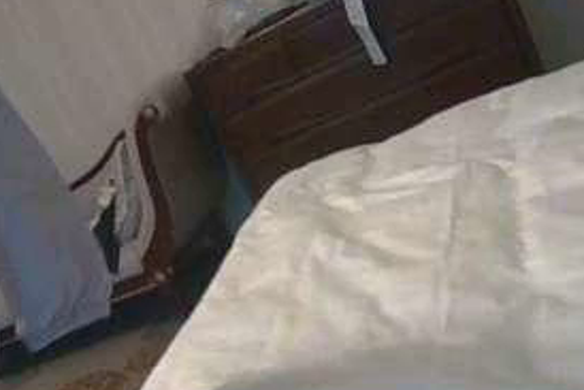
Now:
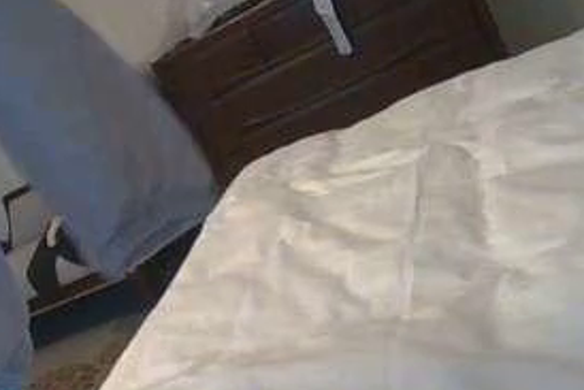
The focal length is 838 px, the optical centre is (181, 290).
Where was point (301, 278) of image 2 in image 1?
[334, 297]
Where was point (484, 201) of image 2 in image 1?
[521, 222]
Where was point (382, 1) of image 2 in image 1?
[416, 12]
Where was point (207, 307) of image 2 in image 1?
[240, 324]
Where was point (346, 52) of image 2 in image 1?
[380, 63]
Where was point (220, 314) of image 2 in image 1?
[253, 331]
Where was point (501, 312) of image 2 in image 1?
[538, 339]
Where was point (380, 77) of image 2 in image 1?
[413, 89]
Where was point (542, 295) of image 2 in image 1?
[581, 323]
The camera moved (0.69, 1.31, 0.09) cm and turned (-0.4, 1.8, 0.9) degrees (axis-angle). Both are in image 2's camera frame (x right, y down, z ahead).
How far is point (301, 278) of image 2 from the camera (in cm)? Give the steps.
Same point in image 1: (334, 297)
Lens distortion: small
With the camera's turn undone = (334, 297) rotated by (0.4, -1.8, -0.9) degrees = (307, 289)
Parallax in y = 289 - 278 = 11 px
Pixels from centre = 289 - 290 = -1 px
Depth = (focal length * move down - pixels from centre * move ahead) / parallax = (838 * 1.31 - (-1) * 0.09) / 11 = (1097.78 - (-0.09)) / 11 = 1097.87 / 11 = 99.8 cm
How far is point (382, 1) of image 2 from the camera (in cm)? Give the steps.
Same point in image 1: (416, 12)
Lens distortion: small
With the camera's turn undone = (416, 12) rotated by (0.4, -1.8, -0.9) degrees = (384, 4)
Parallax in y = 4 - 1 = 3 px, too small to triangulate
Depth ~ 288.7 cm
